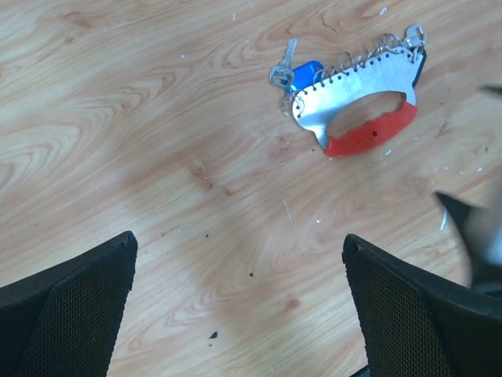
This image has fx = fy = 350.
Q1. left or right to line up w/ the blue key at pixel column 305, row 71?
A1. Confirmed: right.

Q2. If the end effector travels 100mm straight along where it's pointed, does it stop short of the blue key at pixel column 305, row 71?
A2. yes

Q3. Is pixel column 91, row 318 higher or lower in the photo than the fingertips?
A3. Pixel column 91, row 318 is lower in the photo.

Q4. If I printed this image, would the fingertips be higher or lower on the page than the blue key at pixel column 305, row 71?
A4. The fingertips are lower in the image.

